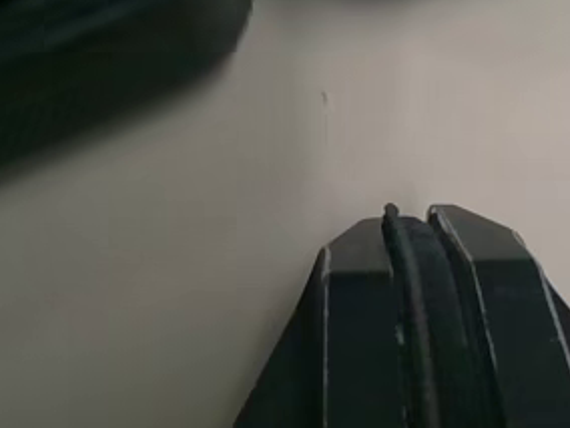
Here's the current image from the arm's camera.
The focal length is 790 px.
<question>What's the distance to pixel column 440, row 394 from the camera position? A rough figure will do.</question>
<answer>About 6 cm.</answer>
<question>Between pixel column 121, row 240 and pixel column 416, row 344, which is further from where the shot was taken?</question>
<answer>Pixel column 121, row 240.</answer>
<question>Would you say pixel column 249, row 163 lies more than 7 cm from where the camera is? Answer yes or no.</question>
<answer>Yes.</answer>
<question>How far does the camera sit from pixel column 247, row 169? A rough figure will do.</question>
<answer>About 11 cm.</answer>
